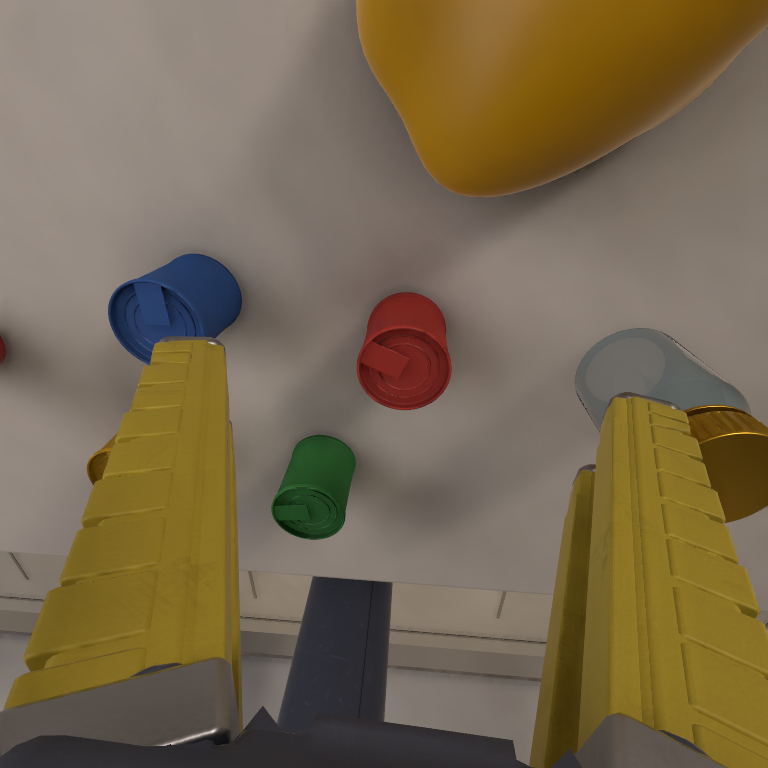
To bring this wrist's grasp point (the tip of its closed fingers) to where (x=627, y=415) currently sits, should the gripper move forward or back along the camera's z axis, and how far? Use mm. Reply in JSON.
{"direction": "back", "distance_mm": 25}

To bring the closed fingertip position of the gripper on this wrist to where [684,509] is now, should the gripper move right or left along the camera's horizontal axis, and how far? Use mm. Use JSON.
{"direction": "right", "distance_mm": 54}

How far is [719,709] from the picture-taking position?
0.06 m

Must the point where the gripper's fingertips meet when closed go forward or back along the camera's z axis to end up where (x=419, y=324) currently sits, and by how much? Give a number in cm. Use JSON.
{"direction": "forward", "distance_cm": 6.8}

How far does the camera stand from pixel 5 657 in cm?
103.0

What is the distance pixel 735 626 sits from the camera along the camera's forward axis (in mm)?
65

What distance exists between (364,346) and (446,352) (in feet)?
0.14

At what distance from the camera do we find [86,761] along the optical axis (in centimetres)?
4.2

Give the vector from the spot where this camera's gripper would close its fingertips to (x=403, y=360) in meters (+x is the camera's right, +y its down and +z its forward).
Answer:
(0.001, -0.024, 0.072)

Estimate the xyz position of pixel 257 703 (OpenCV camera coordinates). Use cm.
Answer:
(-28.8, 72.8, 95.7)

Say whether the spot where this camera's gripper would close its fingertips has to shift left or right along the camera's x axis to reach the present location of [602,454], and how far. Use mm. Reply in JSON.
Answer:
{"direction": "right", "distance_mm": 51}

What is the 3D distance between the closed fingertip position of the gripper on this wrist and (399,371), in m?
0.08

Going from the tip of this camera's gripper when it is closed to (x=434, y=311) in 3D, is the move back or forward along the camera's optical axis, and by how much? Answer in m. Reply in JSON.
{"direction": "forward", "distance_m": 0.099}

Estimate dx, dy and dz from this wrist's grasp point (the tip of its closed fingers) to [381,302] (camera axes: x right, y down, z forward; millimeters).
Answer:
(-10, -61, 109)

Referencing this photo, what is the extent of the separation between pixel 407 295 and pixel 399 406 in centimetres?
6.8

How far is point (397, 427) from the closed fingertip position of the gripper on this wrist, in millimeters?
160

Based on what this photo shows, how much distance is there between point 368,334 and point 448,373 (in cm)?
4.8

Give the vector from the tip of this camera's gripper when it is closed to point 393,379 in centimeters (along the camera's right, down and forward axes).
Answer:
(-0.4, -1.4, 8.0)

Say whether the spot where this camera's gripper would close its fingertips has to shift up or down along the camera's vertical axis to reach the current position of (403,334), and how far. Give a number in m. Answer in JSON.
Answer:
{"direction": "up", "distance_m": 0.037}

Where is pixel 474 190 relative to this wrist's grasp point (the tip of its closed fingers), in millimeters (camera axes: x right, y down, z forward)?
(28, -90, 23)
